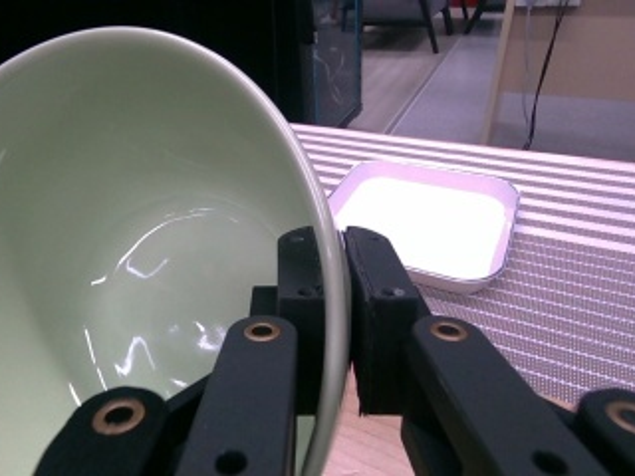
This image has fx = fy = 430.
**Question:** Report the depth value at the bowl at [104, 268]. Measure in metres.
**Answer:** 0.16

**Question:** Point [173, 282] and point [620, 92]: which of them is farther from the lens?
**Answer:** point [620, 92]

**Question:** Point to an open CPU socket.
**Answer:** No open CPU socket visible

